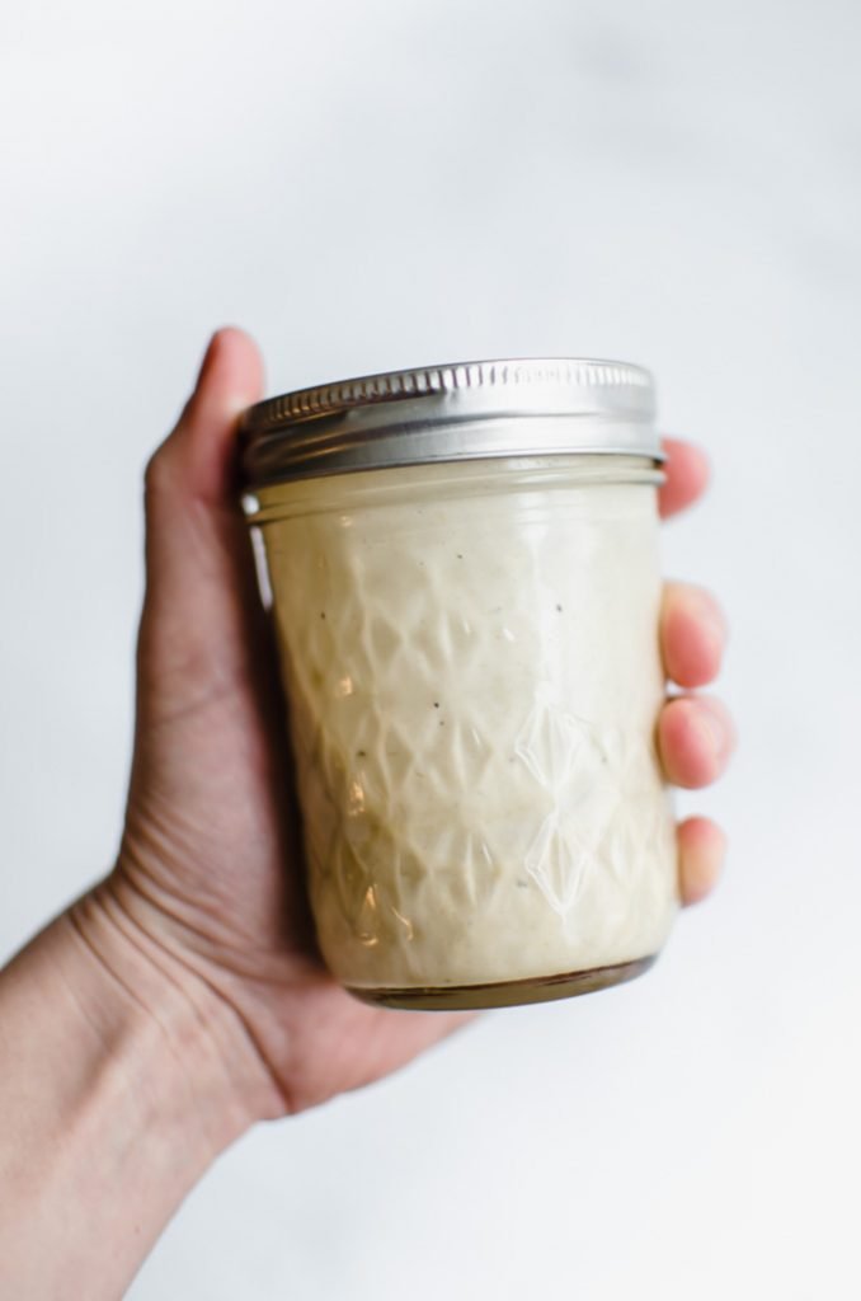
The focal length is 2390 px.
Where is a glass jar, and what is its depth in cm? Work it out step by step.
Pixel: (473, 672)
Edges: (446, 366), (503, 1000)
Size in the image = √((503 - 446)² + (1000 - 366)²) = 637 px
Real size ≈ 10.6 cm
Depth = focal length × real size / size in the image = 2390 × 10.6 / 637 = 39.8 cm
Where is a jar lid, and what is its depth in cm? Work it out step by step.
Pixel: (451, 417)
Edges: (240, 436), (650, 400)
Size in the image = √((650 - 240)² + (436 - 400)²) = 412 px
Real size ≈ 6.7 cm
Depth = focal length × real size / size in the image = 2390 × 6.7 / 412 = 38.9 cm
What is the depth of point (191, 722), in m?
0.453
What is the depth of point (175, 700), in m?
0.453
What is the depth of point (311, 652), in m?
0.409
